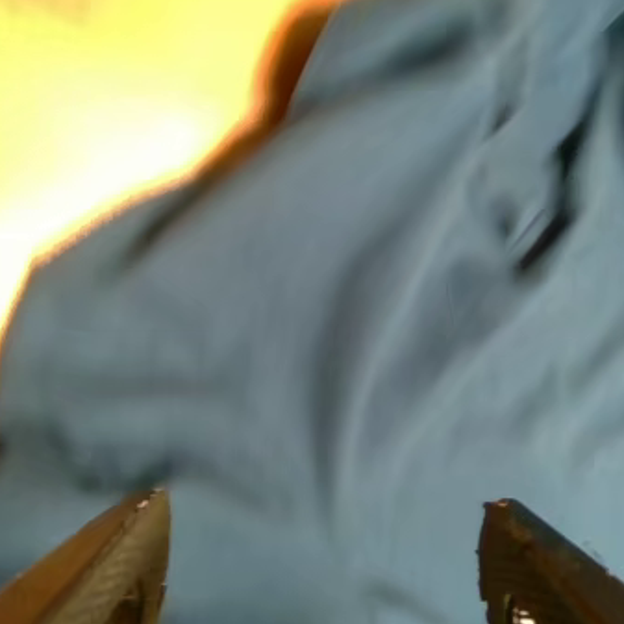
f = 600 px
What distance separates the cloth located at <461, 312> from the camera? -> 33.3 centimeters.
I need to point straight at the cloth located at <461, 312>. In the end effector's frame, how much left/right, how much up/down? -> Right: 7.3 centimeters / down: 7.7 centimeters.
